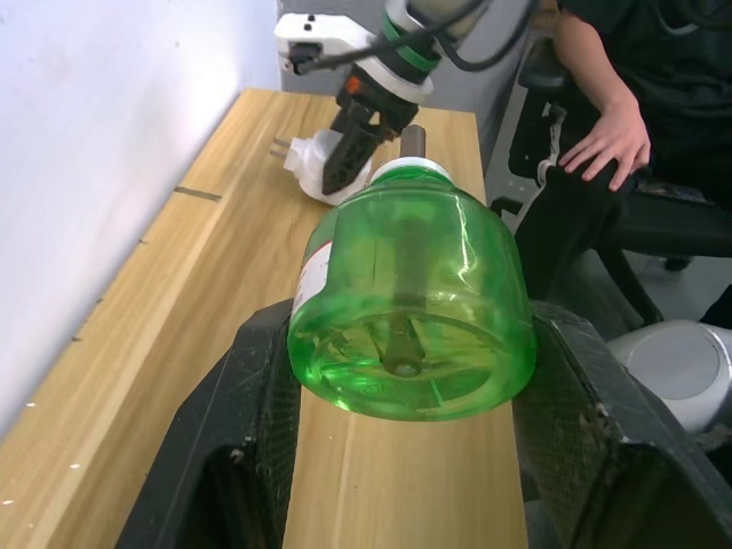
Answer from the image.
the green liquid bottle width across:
1.6 inches
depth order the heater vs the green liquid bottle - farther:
the heater
